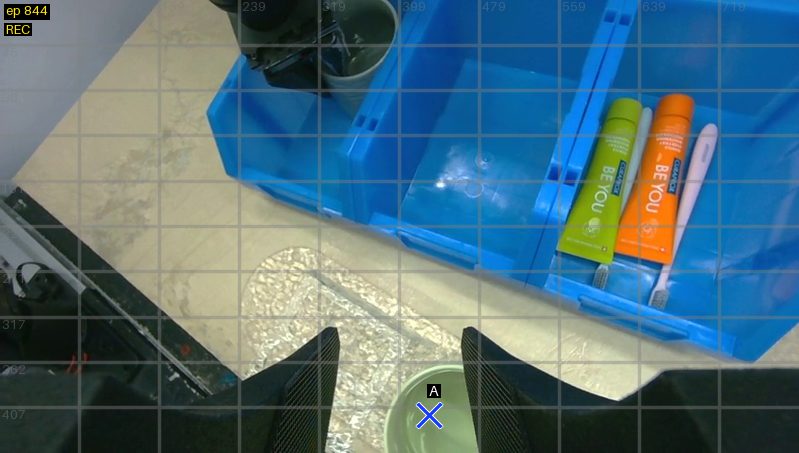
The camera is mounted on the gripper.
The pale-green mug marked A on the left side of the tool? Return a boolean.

false

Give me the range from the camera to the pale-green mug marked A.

around 33 centimeters

